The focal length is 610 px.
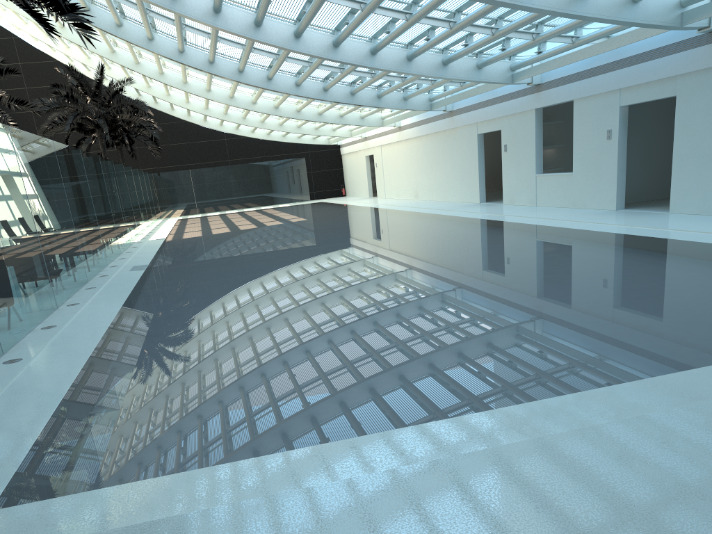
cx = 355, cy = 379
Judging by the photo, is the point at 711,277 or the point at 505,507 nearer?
the point at 505,507

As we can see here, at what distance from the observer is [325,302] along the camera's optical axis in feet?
25.9

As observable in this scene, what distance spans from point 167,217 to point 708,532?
3821cm

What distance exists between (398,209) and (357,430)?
20.5 meters

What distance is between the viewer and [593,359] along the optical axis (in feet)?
15.5

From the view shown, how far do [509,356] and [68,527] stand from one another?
3.46m

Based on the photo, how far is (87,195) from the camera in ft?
44.8

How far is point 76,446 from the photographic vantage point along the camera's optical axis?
4.14 metres

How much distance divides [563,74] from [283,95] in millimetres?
11821

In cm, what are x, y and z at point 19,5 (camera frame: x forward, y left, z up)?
(974, 540, 601)

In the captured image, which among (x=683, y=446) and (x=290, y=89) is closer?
(x=683, y=446)

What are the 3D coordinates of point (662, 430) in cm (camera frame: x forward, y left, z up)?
(334, -169, -28)

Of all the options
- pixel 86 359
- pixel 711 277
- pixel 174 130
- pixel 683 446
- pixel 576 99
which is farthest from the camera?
pixel 174 130

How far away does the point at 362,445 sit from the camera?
12.0 feet

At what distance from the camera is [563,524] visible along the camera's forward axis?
8.56 ft

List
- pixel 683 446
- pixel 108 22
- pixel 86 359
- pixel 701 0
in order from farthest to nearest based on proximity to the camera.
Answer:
pixel 108 22 → pixel 701 0 → pixel 86 359 → pixel 683 446

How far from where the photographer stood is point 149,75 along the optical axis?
24590 millimetres

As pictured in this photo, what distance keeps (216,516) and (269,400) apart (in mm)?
1711

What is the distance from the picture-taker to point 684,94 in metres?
11.8

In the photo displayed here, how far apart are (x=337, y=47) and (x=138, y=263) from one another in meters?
7.19

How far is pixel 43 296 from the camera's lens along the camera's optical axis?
8.77 meters

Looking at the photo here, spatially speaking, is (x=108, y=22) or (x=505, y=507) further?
(x=108, y=22)

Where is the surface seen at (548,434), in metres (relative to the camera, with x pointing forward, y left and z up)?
(3.48, -1.11, -0.32)
